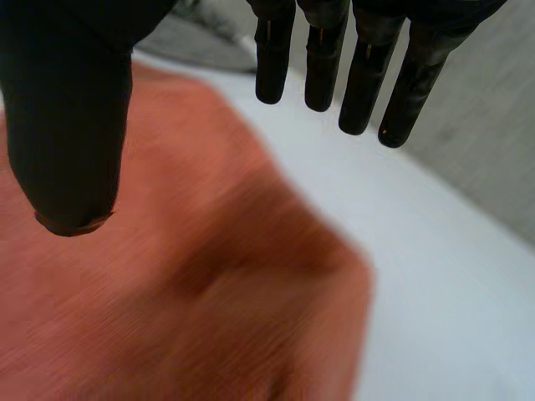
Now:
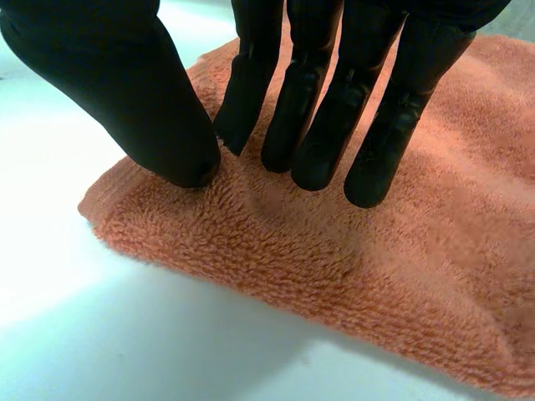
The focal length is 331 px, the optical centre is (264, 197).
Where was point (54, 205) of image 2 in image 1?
out of view
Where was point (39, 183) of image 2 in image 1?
out of view
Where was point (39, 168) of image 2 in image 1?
out of view
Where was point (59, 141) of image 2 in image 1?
out of view
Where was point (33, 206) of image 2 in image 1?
out of view
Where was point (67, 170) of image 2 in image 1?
out of view
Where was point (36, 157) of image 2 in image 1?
out of view
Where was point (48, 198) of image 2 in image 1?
out of view
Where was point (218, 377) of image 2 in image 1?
out of view
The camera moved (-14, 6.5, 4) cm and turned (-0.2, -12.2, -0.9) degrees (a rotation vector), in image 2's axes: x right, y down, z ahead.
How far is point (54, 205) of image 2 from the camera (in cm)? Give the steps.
In image 1: out of view, so can't triangulate
Depth ≈ 13.6 cm
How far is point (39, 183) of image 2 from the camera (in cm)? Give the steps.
In image 1: out of view, so can't triangulate
Depth ≈ 14.1 cm
